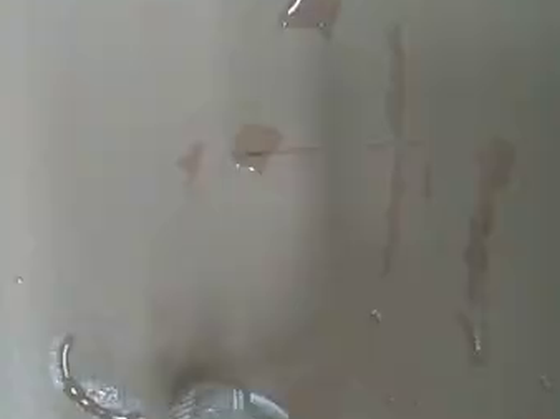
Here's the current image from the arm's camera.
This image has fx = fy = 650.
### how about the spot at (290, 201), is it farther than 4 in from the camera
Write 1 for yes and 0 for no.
1

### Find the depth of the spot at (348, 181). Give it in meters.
approximately 0.228 m

